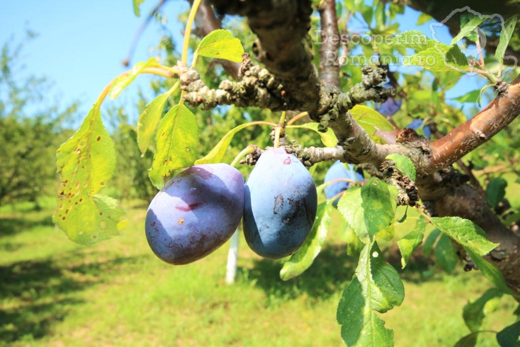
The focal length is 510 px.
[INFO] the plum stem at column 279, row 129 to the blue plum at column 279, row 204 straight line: 36 mm
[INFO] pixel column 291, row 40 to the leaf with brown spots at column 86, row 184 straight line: 118 mm
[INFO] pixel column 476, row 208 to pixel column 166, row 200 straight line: 176 mm
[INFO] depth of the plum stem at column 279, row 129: 228 mm
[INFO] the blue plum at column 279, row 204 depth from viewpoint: 213 mm
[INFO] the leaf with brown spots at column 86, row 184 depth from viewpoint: 211 mm
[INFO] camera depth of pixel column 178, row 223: 213 mm
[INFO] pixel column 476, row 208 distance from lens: 287 mm
